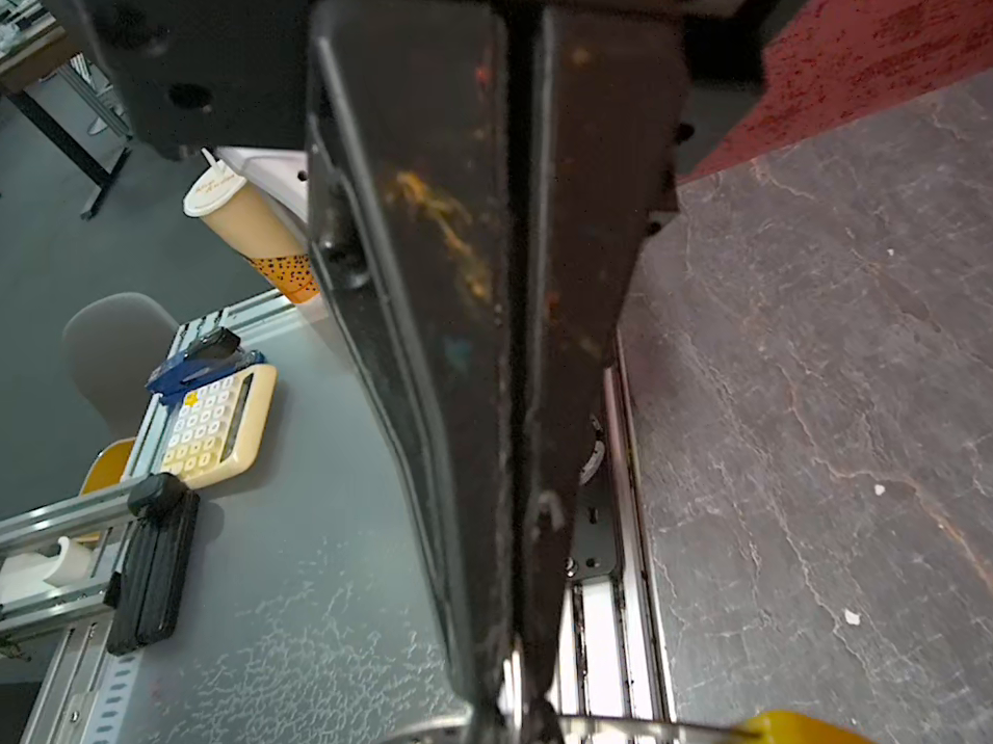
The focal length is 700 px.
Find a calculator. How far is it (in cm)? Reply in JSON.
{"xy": [224, 410], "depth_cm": 75.1}
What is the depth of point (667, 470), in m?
0.514
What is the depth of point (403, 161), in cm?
7.9
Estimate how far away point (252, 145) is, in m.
0.120
